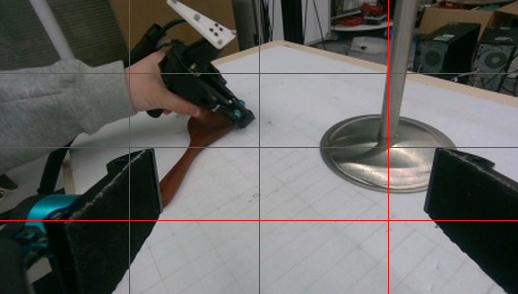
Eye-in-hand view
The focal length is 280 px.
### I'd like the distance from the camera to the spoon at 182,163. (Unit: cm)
approximately 34.8 centimetres

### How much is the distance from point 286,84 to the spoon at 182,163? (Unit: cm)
approximately 25.8 centimetres

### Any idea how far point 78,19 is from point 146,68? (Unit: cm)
approximately 217.4 centimetres

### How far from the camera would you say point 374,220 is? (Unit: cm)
approximately 24.6 centimetres

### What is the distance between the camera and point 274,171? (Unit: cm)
approximately 32.0 centimetres

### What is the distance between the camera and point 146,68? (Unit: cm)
approximately 35.7 centimetres

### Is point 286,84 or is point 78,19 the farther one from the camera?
point 78,19

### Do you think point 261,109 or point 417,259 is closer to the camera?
point 417,259

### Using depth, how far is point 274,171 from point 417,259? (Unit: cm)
approximately 16.1 centimetres

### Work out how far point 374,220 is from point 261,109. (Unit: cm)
approximately 25.7 centimetres

